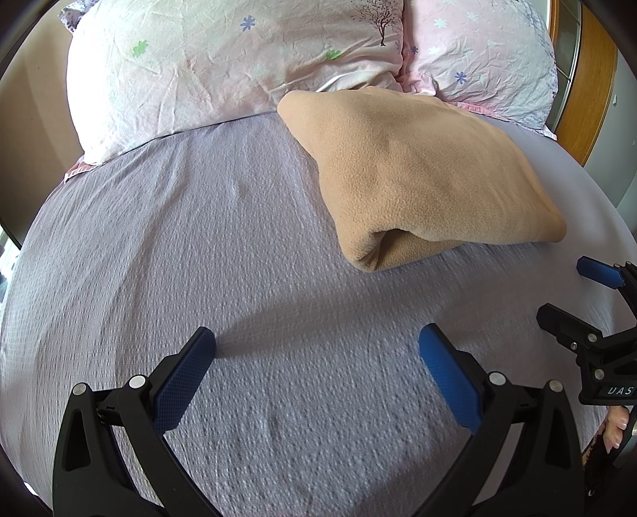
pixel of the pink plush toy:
pink plush toy not found
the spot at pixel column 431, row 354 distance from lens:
9.8 cm
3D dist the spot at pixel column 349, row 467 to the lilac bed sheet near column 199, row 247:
15.5 cm
